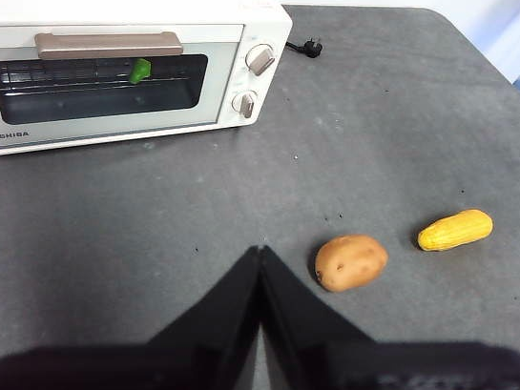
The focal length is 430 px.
With respect to the gripper tips, the lateral displacement of the beige handle is 6.5 inches left.
Moving straight along its axis, the tool tip reaches the level of the beige handle after 11.7 inches.
